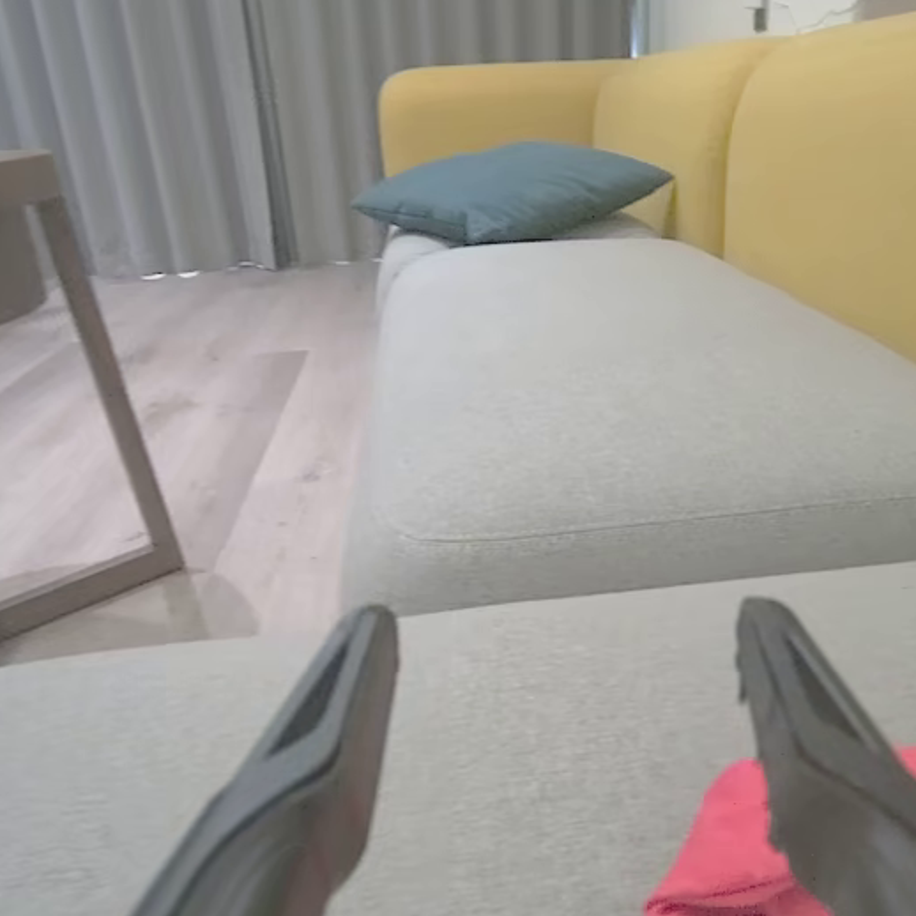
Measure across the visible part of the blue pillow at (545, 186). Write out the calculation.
True size ~ 56.0 cm
Opposite edges: (379, 220), (651, 166)
Size in the image = sqrt((651 - 379)**2 + (220 - 166)**2) = 277 px
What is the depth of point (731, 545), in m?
0.601
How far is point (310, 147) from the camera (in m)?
3.381
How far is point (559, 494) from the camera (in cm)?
61.1
